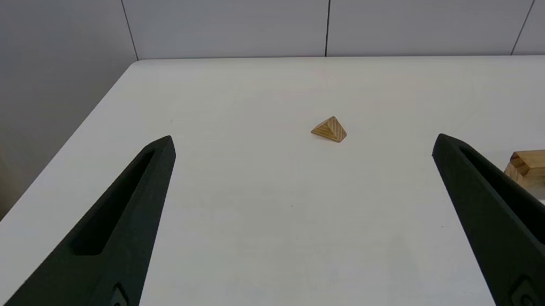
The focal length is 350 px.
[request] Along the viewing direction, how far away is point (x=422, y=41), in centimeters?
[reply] It's 70 centimeters away.
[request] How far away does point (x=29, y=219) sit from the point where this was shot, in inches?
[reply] 15 inches or so.
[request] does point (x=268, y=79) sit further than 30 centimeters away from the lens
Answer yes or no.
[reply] yes
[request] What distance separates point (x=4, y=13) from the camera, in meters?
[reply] Around 0.69 meters.
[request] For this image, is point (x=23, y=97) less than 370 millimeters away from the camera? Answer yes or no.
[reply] no
